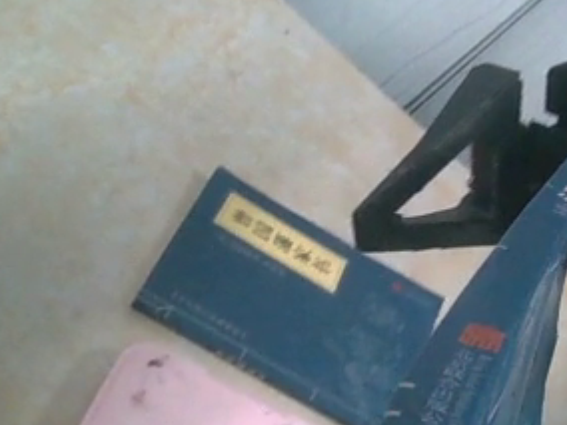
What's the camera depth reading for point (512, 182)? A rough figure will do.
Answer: About 24cm.
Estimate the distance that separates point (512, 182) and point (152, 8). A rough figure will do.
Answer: About 47cm.
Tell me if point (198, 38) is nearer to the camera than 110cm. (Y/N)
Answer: Y.
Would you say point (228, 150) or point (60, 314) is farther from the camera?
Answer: Point (228, 150).
